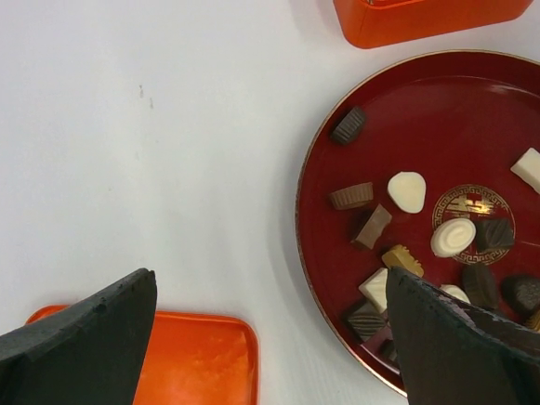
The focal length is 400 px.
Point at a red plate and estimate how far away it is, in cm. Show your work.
Pixel: (461, 107)
Opposite edges: (397, 65), (509, 274)
Apparent size = sqrt((509 - 397)^2 + (274 - 65)^2) = 237 px
Actual size: about 19.9 cm
Distance from the camera = focal length * actual size / apparent size = 400 * 19.9 / 237 = 33.6 cm
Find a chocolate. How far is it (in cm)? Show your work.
Pixel: (480, 288)
Opposite edges: (464, 291), (495, 283)
Apparent size = sqrt((495 - 464)^2 + (291 - 283)^2) = 32 px
Actual size: about 2.5 cm
Distance from the camera = focal length * actual size / apparent size = 400 * 2.5 / 32 = 31.2 cm
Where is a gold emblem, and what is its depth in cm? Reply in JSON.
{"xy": [469, 202], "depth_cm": 33.9}
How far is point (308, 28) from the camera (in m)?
0.383
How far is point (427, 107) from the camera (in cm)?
35.9
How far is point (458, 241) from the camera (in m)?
0.321
